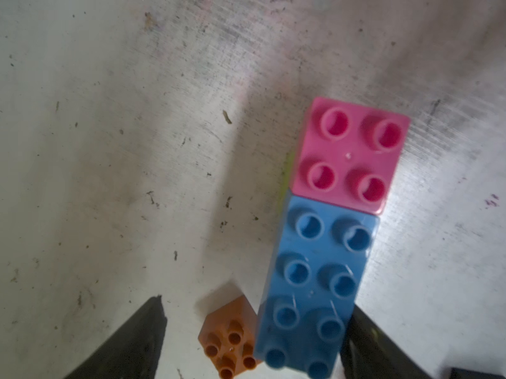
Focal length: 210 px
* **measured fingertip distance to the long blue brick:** 3.7 cm
